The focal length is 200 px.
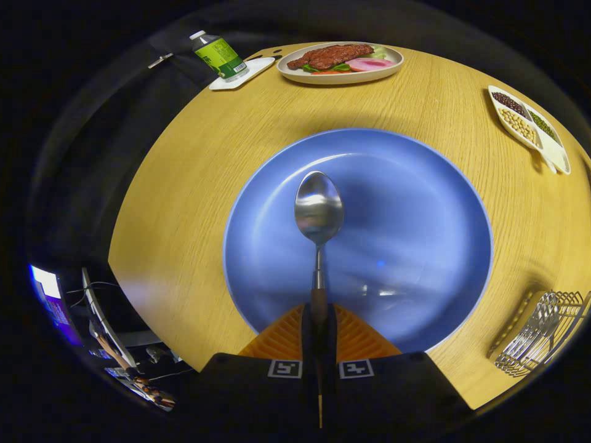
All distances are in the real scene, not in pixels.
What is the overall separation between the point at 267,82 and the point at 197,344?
463 millimetres

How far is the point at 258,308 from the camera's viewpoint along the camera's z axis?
146 millimetres

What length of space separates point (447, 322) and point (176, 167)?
385 mm

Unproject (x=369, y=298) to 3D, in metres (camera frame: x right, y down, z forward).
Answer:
(0.052, 0.064, 0.128)

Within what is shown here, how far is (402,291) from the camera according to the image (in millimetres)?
121

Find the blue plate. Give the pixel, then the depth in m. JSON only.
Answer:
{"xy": [417, 203], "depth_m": 0.136}

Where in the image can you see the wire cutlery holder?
[542,332]

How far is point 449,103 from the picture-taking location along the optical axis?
155 mm

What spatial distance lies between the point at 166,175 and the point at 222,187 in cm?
15.1

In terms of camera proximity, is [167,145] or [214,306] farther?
[167,145]

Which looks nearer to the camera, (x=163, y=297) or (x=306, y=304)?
(x=306, y=304)

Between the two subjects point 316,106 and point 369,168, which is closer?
point 369,168

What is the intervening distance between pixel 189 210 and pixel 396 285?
0.23 metres

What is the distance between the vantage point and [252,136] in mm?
228

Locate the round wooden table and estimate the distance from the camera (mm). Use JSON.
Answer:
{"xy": [182, 184], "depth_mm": 246}

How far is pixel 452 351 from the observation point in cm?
9.0

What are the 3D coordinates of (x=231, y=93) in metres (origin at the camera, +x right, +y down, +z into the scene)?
(-0.135, -0.283, 0.302)

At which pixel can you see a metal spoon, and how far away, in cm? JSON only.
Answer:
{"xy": [318, 212], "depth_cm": 15.0}

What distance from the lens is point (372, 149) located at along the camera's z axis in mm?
153

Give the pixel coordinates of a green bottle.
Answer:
[219,56]

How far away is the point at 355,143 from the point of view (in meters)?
0.15

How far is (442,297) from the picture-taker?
0.11m
